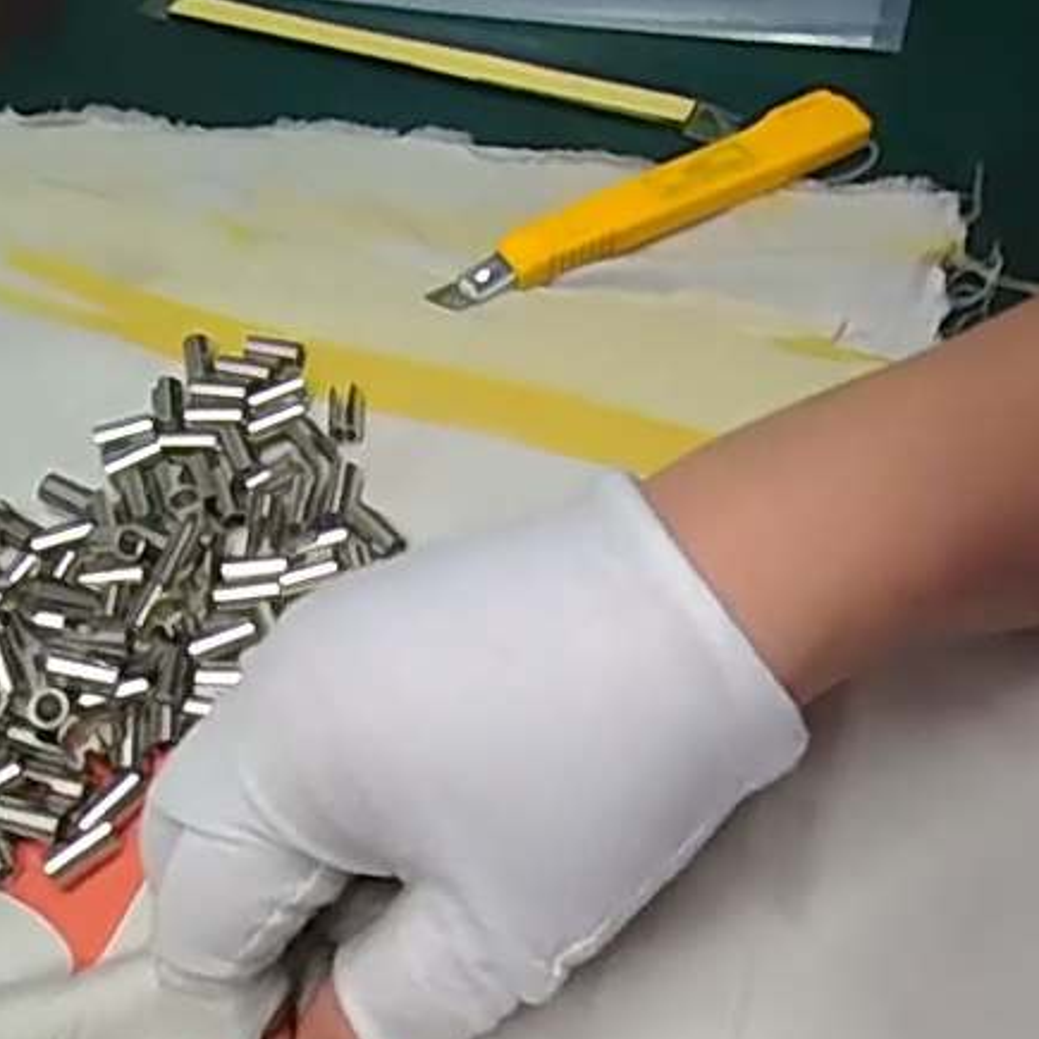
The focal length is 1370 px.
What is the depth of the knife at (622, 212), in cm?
37.1
